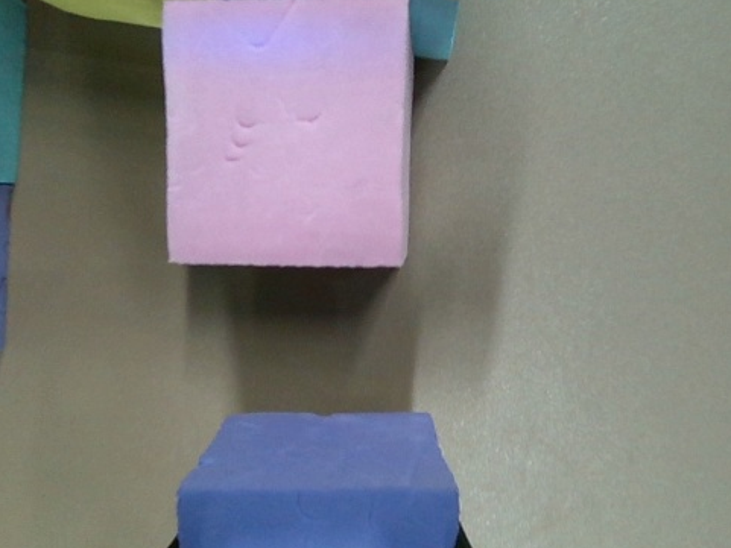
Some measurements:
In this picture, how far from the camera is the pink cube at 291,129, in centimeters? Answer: 14.0 centimeters
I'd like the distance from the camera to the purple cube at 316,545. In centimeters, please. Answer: 11.6 centimeters
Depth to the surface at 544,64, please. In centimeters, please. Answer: 19.2 centimeters
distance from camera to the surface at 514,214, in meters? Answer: 0.198 meters
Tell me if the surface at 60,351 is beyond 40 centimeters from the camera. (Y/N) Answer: N
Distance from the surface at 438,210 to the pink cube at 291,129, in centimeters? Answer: 7.4 centimeters
